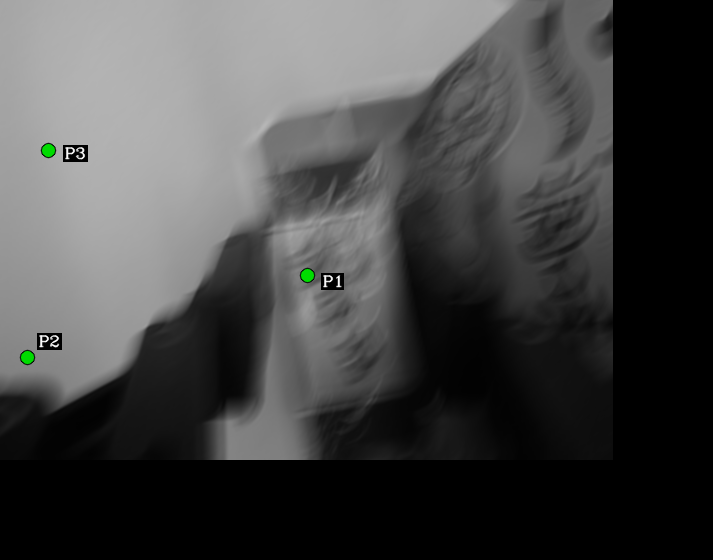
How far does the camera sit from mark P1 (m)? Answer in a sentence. Along the camera's viewing axis, mark P1 is 0.088 m out.
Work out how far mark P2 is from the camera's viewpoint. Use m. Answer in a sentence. From where the picture was taken, mark P2 is about 0.186 m away.
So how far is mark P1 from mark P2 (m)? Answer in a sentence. The real-world distance between mark P1 and mark P2 is approximately 0.168 m.
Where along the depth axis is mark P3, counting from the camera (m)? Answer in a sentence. Mark P3 lies at roughly 0.195 m from the camera.
